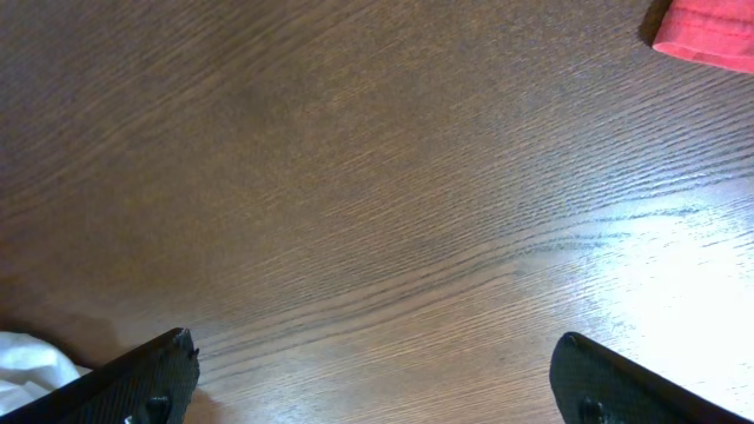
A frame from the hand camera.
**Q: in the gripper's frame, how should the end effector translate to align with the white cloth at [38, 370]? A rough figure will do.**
Left 27 centimeters, then down 18 centimeters

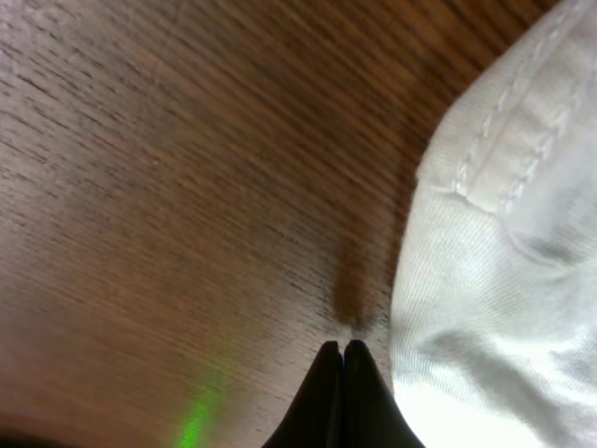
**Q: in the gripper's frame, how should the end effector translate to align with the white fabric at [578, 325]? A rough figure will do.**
Right 5 centimeters, then up 2 centimeters

